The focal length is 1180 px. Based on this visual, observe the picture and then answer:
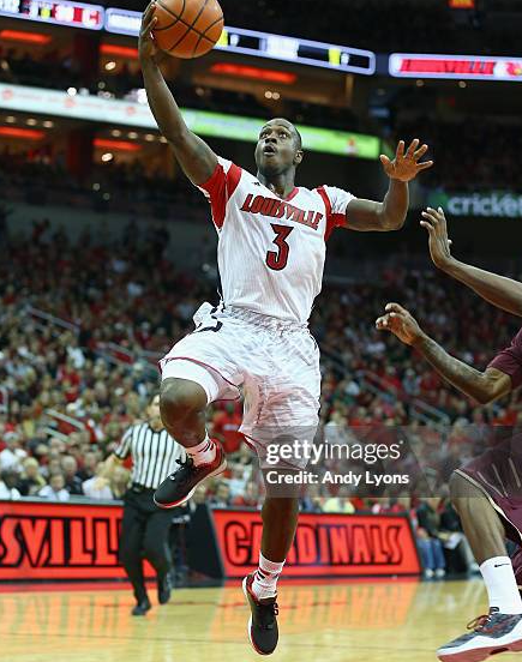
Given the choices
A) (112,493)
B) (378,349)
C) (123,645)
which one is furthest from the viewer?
(378,349)

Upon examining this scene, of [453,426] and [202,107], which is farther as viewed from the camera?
[202,107]

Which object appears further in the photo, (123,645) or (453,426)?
(453,426)

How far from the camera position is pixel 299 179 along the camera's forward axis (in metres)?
39.6

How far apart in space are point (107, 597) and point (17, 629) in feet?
11.2

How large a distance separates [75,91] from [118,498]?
57.2ft

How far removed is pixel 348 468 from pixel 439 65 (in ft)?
66.7

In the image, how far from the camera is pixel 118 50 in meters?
35.5

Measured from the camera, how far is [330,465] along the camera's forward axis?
18.6 metres

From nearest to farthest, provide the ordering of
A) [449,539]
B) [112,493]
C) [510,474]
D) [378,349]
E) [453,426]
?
1. [510,474]
2. [112,493]
3. [449,539]
4. [453,426]
5. [378,349]

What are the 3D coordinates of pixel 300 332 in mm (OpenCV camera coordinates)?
(231, 11, 6855)

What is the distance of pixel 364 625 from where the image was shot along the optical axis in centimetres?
1227

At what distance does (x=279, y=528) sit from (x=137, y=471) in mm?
5991

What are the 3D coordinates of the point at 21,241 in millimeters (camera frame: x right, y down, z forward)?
(-5870, -2186, 28781)

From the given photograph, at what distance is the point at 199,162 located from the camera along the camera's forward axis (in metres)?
6.67

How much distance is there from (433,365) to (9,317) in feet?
57.0

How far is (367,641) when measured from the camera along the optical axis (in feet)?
35.8

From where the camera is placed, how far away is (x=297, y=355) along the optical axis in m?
6.77

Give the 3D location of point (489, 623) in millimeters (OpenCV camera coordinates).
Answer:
(1113, 1426, 5725)

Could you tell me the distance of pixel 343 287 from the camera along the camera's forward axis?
33.8m

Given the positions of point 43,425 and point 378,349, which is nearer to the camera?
point 43,425

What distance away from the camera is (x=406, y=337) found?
6.27 m

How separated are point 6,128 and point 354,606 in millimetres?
24165
